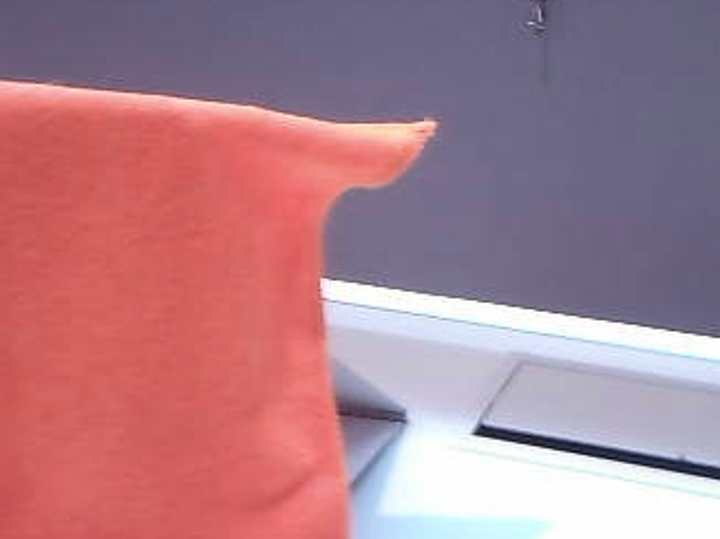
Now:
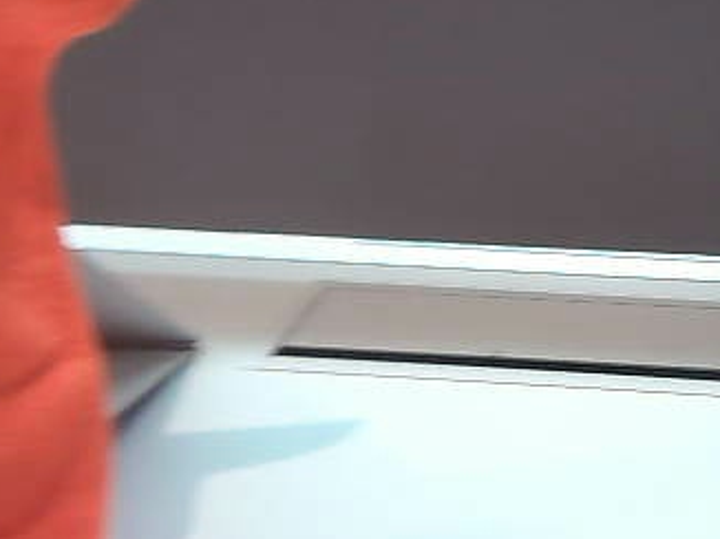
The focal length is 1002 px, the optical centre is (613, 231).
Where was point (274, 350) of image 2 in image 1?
[475, 428]
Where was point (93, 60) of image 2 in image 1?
hidden
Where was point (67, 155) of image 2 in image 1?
hidden
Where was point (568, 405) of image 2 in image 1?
out of view
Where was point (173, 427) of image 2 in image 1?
[385, 508]
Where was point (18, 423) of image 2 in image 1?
[277, 534]
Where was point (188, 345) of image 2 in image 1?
[401, 416]
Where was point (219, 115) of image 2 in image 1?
[436, 189]
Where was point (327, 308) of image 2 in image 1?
[522, 385]
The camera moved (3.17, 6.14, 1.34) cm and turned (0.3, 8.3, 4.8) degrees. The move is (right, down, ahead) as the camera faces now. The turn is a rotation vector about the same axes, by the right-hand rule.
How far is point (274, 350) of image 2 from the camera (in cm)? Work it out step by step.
Same point in image 1: (475, 428)
Lens distortion: small
With the camera's turn undone = (475, 428) rotated by (-0.3, -8.3, -4.8) degrees = (341, 457)
Shift in y = 457 - 350 = 107 px
Pixels from centre = 457 - 231 = 226 px
Depth = (focal length * move down - pixels from centre * move ahead) / shift = (1002 * 6.14 - 226 * 1.34) / 107 = (6152.28 - 302.84) / 107 = 5849.44 / 107 = 54.7 cm
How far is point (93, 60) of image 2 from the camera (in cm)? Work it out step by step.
Same point in image 1: hidden, so can't triangulate
Estimated depth: about 62.2 cm
